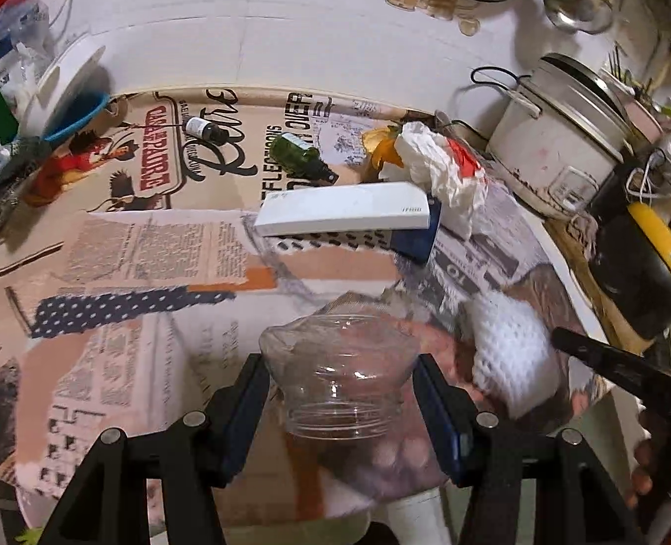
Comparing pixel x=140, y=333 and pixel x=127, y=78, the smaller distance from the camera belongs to pixel x=140, y=333.
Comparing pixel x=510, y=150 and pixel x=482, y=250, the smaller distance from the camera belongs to pixel x=482, y=250.
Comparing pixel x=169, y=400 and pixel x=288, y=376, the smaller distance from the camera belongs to pixel x=288, y=376.
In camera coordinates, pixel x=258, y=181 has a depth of 0.333 metres.
